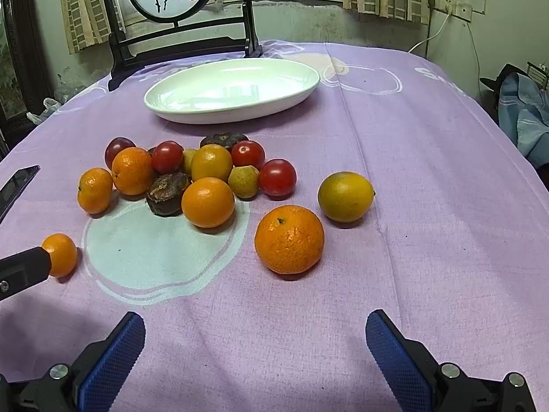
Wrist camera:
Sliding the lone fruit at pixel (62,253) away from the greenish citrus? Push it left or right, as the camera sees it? left
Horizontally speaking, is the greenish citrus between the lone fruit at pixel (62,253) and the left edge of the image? no
